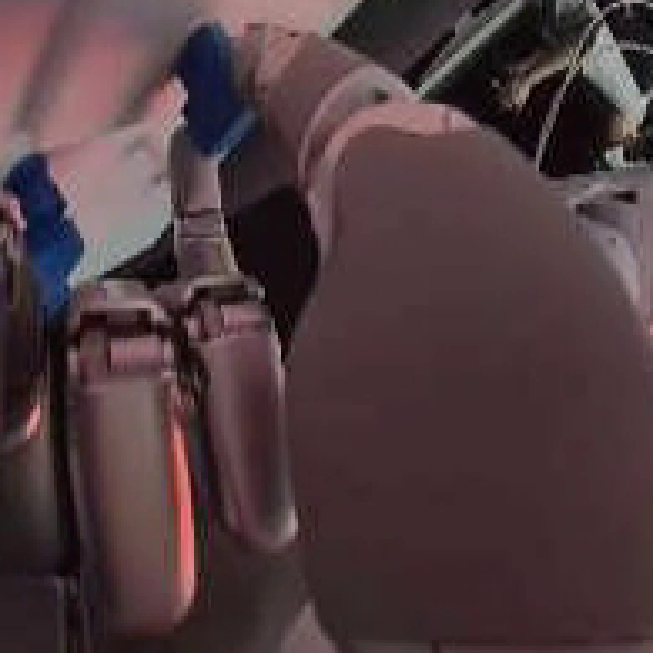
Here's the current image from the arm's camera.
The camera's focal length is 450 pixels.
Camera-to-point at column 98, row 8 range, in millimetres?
As far as I can tell, the point at column 98, row 8 is 79 mm from the camera.
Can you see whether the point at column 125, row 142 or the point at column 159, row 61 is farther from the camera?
Between the point at column 125, row 142 and the point at column 159, row 61, the one lying at greater depth is the point at column 125, row 142.
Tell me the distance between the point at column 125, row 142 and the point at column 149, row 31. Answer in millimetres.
In the real scene, the point at column 125, row 142 and the point at column 149, row 31 are separated by 64 mm, point to point.
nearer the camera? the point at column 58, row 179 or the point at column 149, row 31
For the point at column 58, row 179 versus the point at column 149, row 31, closer to the camera is the point at column 149, row 31.
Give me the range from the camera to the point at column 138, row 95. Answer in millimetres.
In this image, the depth of the point at column 138, row 95 is roughly 121 mm.
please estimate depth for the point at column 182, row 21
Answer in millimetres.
The distance from the camera to the point at column 182, row 21 is 106 mm.
